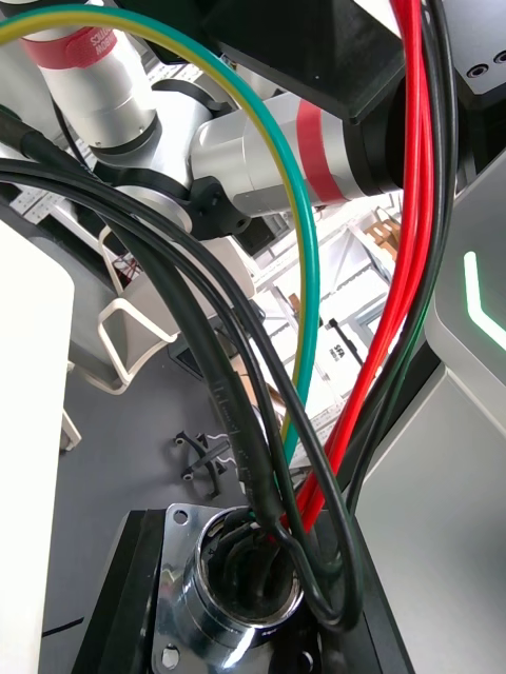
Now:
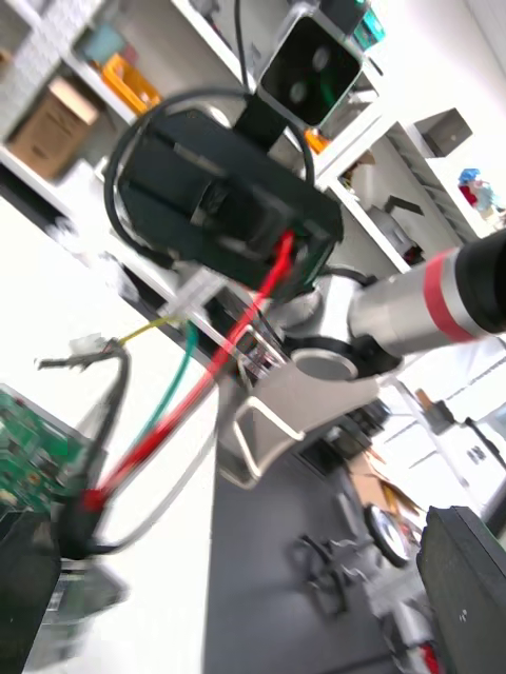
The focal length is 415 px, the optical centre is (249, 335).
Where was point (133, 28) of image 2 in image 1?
out of view
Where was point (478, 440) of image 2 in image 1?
[339, 340]
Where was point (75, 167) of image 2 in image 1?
out of view
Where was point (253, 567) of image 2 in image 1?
[129, 467]
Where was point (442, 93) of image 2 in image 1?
out of view
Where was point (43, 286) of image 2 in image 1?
out of view
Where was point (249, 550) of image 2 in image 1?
[124, 452]
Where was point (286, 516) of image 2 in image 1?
[162, 417]
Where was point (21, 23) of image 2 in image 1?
out of view
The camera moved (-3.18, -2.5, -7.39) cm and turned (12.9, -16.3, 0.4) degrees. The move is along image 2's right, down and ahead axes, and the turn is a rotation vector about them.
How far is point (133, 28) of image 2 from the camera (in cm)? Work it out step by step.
Match in image 1: out of view, so can't triangulate
Estimated depth ≈ 225.8 cm
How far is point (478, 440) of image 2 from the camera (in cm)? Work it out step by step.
Match in image 1: (339, 340)
Lens distortion: small
With the camera's turn undone = (339, 340) rotated by (-12.9, 16.3, -0.4) degrees = (481, 441)
Disparity in x = 481 - 478 = 3 px, too small to triangulate
Estimated depth ≈ 251.6 cm
